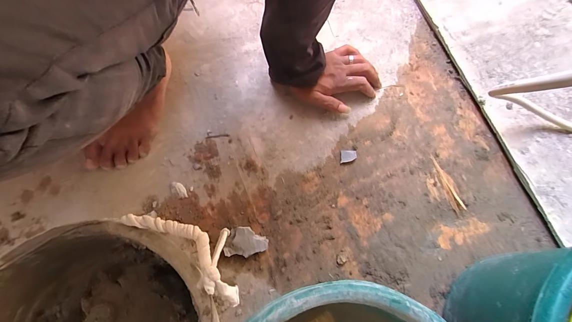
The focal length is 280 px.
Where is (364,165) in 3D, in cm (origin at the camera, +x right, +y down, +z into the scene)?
(12.9, 0.8, 45.7)

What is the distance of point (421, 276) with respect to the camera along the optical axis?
16.51 inches

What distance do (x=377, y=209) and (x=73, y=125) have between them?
399 mm

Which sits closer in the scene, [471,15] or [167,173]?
[167,173]

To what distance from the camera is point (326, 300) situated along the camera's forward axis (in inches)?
10.07

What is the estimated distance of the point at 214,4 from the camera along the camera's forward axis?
539mm

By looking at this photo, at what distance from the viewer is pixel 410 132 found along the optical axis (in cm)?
47.4

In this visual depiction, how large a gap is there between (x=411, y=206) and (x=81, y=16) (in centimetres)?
45.3

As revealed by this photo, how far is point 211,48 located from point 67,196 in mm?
343

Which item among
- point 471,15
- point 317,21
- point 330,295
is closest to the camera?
point 330,295

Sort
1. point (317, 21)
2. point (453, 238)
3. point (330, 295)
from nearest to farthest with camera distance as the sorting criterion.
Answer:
point (330, 295), point (317, 21), point (453, 238)

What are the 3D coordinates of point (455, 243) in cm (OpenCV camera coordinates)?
(26.2, 12.7, 43.4)

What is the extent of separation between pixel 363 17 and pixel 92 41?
487 mm

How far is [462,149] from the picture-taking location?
0.471 meters

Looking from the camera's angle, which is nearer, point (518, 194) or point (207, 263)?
point (207, 263)

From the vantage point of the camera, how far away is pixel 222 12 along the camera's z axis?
1.752ft

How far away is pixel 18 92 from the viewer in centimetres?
14.3

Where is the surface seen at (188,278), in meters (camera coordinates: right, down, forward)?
(-0.092, 0.110, 0.263)

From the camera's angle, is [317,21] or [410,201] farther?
[410,201]

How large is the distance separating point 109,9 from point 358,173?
14.79 inches

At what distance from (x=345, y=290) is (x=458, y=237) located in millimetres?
278

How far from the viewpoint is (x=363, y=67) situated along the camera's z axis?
46.0 cm

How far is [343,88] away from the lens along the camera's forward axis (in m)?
0.461
